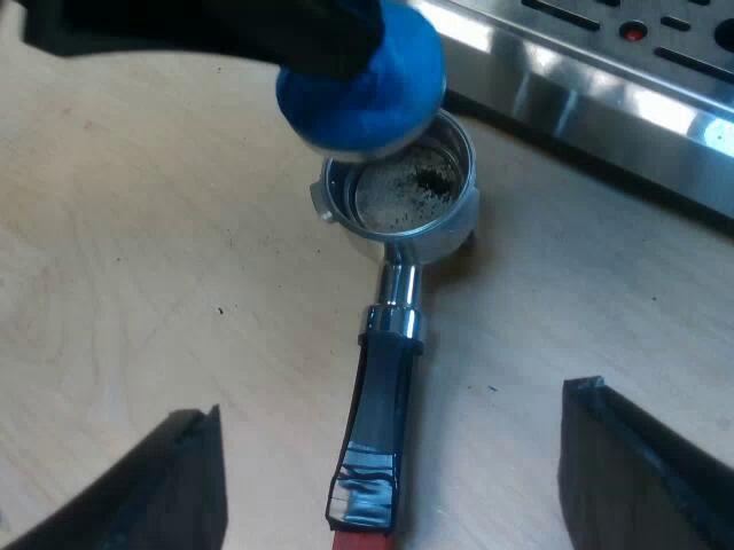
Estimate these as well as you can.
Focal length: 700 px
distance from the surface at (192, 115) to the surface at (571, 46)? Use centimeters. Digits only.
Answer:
20.6
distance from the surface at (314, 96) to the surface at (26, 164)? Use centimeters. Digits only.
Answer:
26.5
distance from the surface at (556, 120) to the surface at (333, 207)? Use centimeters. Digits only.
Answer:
10.7
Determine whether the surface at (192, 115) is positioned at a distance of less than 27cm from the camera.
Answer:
no
